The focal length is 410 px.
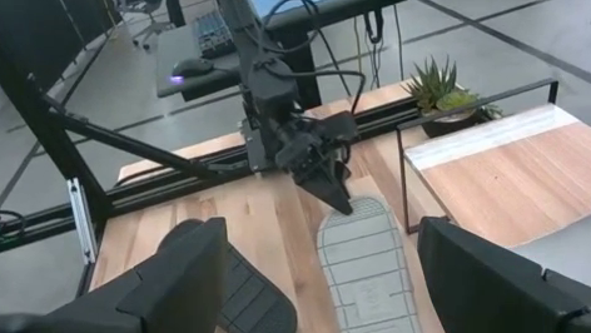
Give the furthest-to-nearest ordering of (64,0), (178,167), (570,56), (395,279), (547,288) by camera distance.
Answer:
(64,0), (570,56), (178,167), (395,279), (547,288)

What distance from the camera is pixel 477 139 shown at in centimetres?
48.4

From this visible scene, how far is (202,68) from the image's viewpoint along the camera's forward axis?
3.546 ft

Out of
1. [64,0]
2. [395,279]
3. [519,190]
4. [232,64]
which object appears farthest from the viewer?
[64,0]

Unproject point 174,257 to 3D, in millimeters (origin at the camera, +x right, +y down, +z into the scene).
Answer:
(-24, 18, 79)

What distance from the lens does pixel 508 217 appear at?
0.386m

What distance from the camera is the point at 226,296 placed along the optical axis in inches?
19.94

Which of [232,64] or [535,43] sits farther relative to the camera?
[535,43]

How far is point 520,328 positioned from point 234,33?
23.77 inches

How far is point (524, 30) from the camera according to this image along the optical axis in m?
2.857

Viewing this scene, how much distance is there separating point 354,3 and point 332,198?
750 mm

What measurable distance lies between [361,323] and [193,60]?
0.879 m

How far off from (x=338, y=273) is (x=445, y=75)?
43.7 cm

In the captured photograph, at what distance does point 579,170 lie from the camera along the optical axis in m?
0.412

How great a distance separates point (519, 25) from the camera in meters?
2.947

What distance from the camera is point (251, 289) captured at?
0.509m

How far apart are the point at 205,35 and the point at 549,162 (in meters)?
1.053

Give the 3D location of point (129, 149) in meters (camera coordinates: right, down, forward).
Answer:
(-0.298, -0.030, 0.719)

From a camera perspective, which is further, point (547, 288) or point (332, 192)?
point (332, 192)

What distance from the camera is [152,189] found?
0.801 meters

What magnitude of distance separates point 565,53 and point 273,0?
218.5cm

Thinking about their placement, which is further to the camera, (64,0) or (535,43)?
(64,0)

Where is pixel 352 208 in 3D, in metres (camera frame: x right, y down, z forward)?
(0.074, 0.055, 0.533)
